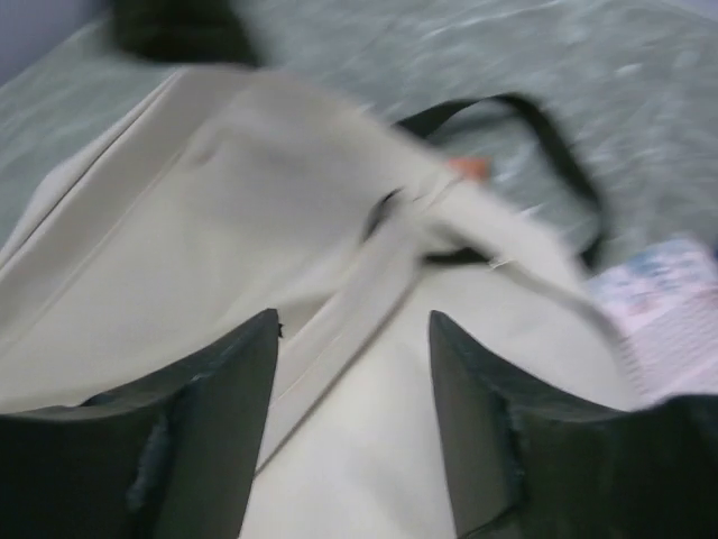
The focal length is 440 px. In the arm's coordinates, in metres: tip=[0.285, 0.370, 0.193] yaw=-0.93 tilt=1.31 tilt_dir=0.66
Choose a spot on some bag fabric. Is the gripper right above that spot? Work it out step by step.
Bag fabric: pixel (222, 207)
Where the gripper would land: (375, 385)
Offset right in the image ≈ -0.107 m
Offset up in the image ≈ 0.121 m
Image right, in the arm's axes = (cos(yaw), sin(yaw)) = (cos(-0.93), sin(-0.93)) = (0.598, -0.802)
Image up, in the arm's axes = (-sin(yaw), cos(yaw)) = (0.802, 0.598)
Move = offset right * image right + offset up * image up = -0.107 * (0.598, -0.802) + 0.121 * (0.802, 0.598) = (0.033, 0.158) m
Target = tip + move = (0.285, 0.370) + (0.033, 0.158) = (0.318, 0.528) m
Length of the move = sqrt(0.033^2 + 0.158^2) = 0.161 m
Lined up (within 0.02 m)? 0.161 >= 0.02, so no
